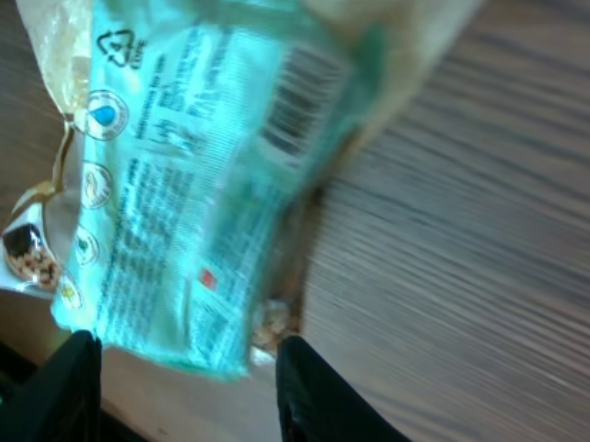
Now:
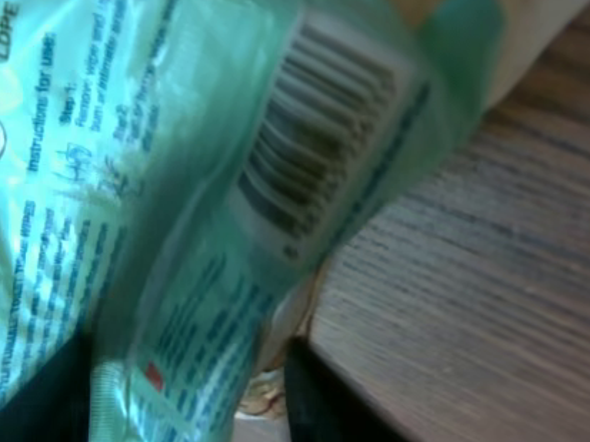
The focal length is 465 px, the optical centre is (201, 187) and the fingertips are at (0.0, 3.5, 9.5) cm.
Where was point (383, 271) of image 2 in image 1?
[336, 239]
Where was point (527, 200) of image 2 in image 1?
[418, 186]
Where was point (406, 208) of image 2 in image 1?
[346, 193]
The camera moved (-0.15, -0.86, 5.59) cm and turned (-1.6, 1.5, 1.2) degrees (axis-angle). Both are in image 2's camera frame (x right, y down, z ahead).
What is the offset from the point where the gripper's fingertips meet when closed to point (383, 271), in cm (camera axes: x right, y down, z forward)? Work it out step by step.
In image 1: (336, 239)
Lens distortion: small
With the camera's turn undone = (336, 239) rotated by (1.6, -1.5, -1.2) degrees = (323, 223)
Disparity in x = 323 - 383 = -60 px
Pixels from centre = 323 - 201 = 122 px
Depth = (focal length * move right - pixels from centre * move ahead) / disparity = (465 * (-0.15) - 122 * 5.59) / (-60) = (-69.75 - 681.98) / (-60) = -751.73 / (-60) = 12.5 cm
Right of the camera = (x - centre x) * depth / focal length = (383 - 201) * 12.5 / 465 = 4.9 cm
Down from the camera = (y - centre y) * depth / focal length = (271 - 187) * 12.5 / 465 = 2.3 cm
Offset = (right, down, depth) - fingertips = (4.9, 2.3, 12.5) - (0.0, 3.5, 9.5) = (4.9, -1.2, 3.0) cm
If I closed now, would that point be between the fingertips? no
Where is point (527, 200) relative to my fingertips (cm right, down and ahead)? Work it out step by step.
In image 1: (418, 186)
Lens distortion: small
With the camera's turn undone = (418, 186) rotated by (1.6, -1.5, -1.2) degrees = (403, 169)
Disparity in x = 403 - 527 = -124 px
Pixels from centre = 403 - 201 = 202 px
Depth = (focal length * move right - pixels from centre * move ahead) / disparity = (465 * (-0.15) - 202 * 5.59) / (-124) = (-69.75 - 1129.18) / (-124) = -1198.93 / (-124) = 9.7 cm
Right of the camera = (x - centre x) * depth / focal length = (527 - 201) * 9.7 / 465 = 6.8 cm
Down from the camera = (y - centre y) * depth / focal length = (200 - 187) * 9.7 / 465 = 0.3 cm
Offset = (right, down, depth) - fingertips = (6.8, 0.3, 9.7) - (0.0, 3.5, 9.5) = (6.8, -3.2, 0.2) cm
If I closed now, would that point be between the fingertips? no
